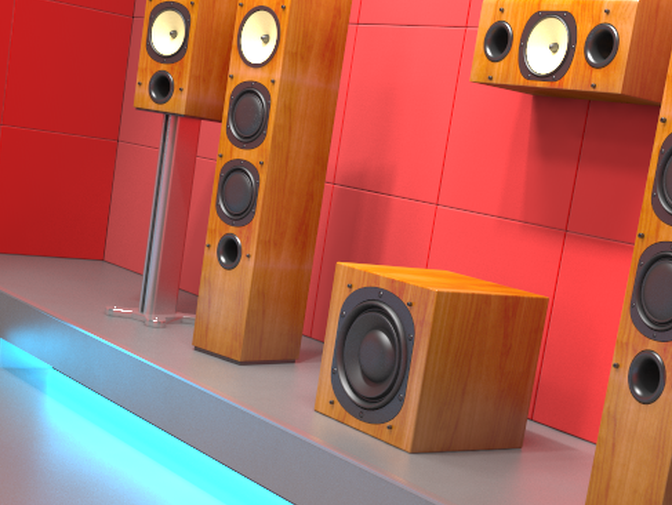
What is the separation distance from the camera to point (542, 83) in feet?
9.54

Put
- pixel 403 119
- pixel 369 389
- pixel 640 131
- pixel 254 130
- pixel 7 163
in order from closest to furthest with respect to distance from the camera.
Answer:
pixel 369 389
pixel 640 131
pixel 254 130
pixel 403 119
pixel 7 163

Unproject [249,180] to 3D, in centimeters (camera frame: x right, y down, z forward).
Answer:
(-23, -19, 331)

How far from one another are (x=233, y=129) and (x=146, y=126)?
1624 millimetres

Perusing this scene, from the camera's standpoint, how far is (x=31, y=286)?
4149 mm

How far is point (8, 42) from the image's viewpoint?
15.6 feet

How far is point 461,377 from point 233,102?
3.65 ft

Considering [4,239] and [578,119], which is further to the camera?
[4,239]

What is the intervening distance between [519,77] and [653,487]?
3.79 feet

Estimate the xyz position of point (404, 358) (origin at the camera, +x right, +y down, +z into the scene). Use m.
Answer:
(0.15, 0.23, 2.64)

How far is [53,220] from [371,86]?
1.76 meters

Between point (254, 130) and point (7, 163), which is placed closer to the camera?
point (254, 130)

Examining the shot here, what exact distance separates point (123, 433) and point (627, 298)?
162 cm

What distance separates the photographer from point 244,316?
130 inches

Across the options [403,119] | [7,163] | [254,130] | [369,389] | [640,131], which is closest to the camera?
[369,389]

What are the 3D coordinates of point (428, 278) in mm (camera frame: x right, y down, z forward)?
(212, 59, 2811)

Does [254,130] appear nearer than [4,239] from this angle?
Yes

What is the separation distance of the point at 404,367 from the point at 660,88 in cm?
86

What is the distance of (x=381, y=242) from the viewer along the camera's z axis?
3700 millimetres

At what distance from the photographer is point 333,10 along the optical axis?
334 cm

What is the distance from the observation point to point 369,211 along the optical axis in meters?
3.76

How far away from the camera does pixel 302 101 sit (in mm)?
3316

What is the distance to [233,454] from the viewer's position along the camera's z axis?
2836 millimetres
